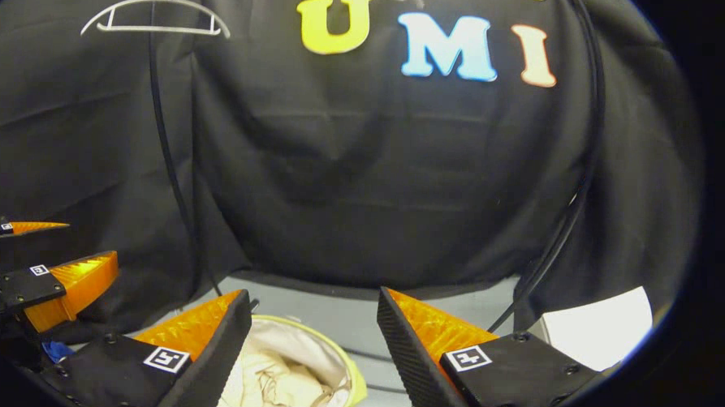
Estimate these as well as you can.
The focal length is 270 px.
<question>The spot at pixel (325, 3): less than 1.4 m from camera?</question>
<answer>Yes.</answer>
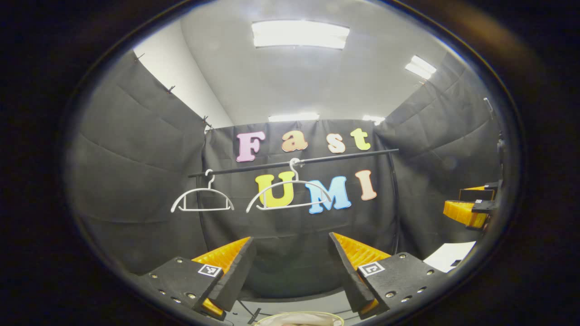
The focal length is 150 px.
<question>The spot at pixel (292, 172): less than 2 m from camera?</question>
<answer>Yes.</answer>
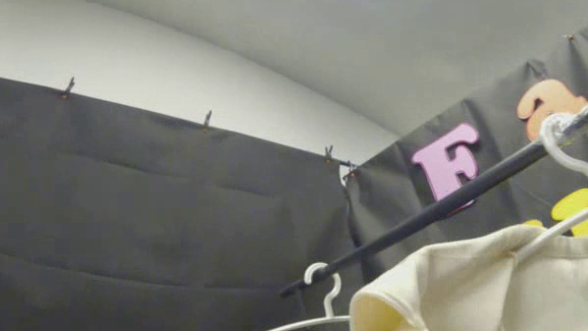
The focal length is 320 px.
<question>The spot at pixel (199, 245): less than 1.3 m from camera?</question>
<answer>Yes.</answer>
